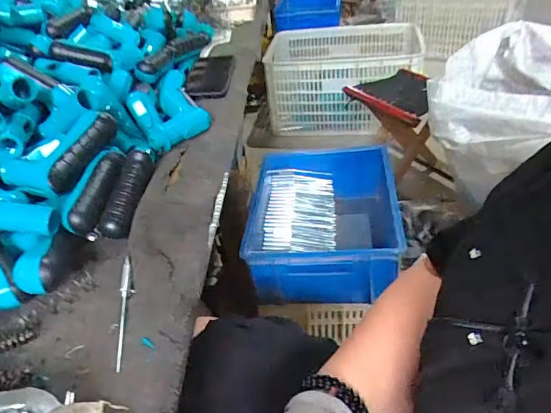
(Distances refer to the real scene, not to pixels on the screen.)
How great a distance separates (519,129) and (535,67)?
0.954ft

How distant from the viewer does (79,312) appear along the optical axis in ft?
1.318

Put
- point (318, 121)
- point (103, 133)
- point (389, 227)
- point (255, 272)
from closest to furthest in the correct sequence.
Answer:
point (103, 133) → point (255, 272) → point (389, 227) → point (318, 121)

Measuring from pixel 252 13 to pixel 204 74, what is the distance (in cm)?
48.6

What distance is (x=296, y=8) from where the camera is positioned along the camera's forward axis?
2.111 m

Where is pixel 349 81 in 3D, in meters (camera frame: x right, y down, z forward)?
(0.301, -0.510, 1.788)

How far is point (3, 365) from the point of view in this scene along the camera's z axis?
353 mm

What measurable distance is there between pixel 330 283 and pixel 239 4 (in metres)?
0.813

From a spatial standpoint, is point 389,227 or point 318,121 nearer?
point 389,227

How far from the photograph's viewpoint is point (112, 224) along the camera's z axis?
1.487 feet

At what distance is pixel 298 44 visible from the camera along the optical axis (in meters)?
2.043

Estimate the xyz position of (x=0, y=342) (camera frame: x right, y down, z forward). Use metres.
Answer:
(-0.242, 0.120, 0.372)

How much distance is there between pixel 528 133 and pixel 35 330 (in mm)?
693

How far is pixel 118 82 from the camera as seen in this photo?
2.009 ft

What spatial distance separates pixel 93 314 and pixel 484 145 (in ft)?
1.971

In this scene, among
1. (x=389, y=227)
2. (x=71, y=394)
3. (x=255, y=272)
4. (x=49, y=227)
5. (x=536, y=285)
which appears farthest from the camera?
(x=389, y=227)

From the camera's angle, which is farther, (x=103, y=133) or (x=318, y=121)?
(x=318, y=121)

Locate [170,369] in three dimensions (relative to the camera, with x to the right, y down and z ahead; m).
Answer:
(-0.086, 0.133, 0.351)

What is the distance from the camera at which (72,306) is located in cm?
40.9

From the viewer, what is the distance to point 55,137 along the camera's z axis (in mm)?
518

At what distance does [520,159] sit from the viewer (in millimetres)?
673

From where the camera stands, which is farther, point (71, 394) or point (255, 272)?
point (255, 272)

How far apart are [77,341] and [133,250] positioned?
10.2 cm
